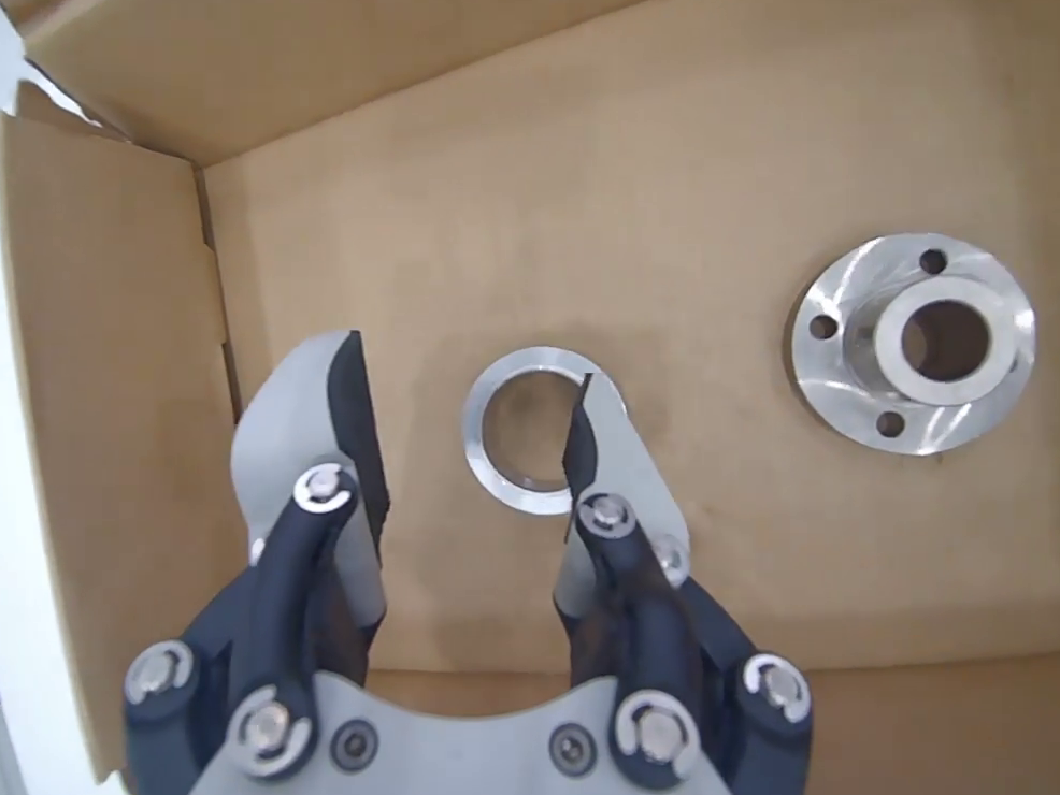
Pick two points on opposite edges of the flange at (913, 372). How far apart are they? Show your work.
Actual span ≈ 5.7 cm
Edge pixels: (913, 234), (913, 456)
Span in the image = 456 − 234 = 222 px
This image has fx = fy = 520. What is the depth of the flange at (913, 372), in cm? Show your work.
Distance = focal length × actual span / span in the image = 520 × 5.7 / 222 = 13.4 cm
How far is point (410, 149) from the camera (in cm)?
17.5
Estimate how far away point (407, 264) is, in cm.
17.6
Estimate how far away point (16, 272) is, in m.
0.14
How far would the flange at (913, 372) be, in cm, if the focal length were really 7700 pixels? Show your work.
Distance = focal length × actual span / span in the image = 7700 × 5.7 / 222 = 197.7 cm
